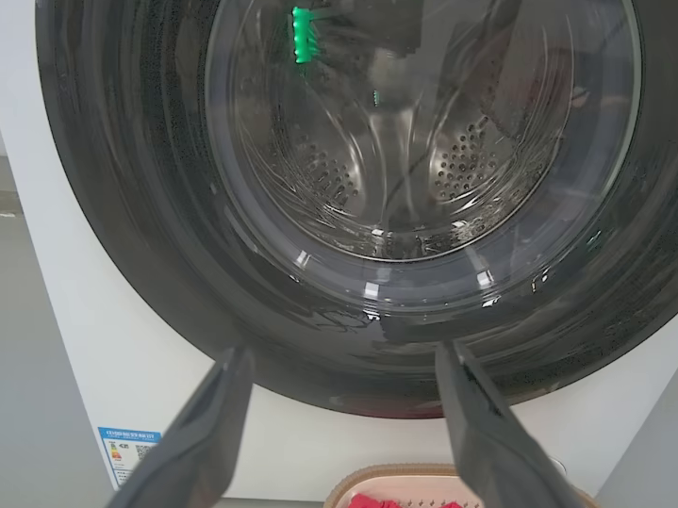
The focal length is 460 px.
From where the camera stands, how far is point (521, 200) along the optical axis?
365mm

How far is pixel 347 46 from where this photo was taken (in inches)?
12.51

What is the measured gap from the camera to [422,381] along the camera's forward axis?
0.37 metres

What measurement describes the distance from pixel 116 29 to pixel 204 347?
22.7 centimetres

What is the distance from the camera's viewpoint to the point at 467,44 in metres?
0.31

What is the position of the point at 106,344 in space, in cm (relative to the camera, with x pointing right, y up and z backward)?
(-20.7, -8.1, -41.1)

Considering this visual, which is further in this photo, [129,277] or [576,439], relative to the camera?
[576,439]

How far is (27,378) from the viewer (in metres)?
0.67

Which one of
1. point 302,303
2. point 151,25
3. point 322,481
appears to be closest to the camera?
point 151,25

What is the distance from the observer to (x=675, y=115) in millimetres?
282

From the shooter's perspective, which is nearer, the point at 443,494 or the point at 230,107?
the point at 230,107

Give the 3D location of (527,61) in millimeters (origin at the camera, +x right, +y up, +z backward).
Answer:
(129, 131, -312)

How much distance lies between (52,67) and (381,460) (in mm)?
444

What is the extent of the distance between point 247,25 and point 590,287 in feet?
1.00

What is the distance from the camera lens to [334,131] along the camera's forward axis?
35.1cm

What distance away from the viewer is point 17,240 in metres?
0.96

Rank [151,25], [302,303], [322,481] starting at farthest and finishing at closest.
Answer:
[322,481], [302,303], [151,25]

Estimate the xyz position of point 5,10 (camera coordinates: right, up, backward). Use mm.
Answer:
(-202, 148, -283)

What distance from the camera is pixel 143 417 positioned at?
457mm

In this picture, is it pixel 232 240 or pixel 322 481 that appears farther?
pixel 322 481

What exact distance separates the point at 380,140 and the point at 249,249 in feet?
0.43

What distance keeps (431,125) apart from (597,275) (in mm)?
167

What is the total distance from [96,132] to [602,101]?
0.33 m
